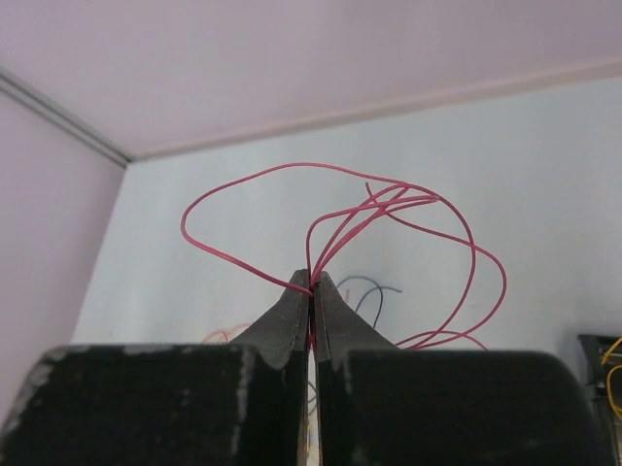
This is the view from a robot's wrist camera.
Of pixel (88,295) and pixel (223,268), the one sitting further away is pixel (88,295).
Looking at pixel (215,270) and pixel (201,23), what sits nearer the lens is pixel (201,23).
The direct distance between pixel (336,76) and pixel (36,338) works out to 744 millimeters.
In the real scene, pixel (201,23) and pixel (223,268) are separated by 370 millimeters, point to point.
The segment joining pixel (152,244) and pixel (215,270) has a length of 180 millimeters.
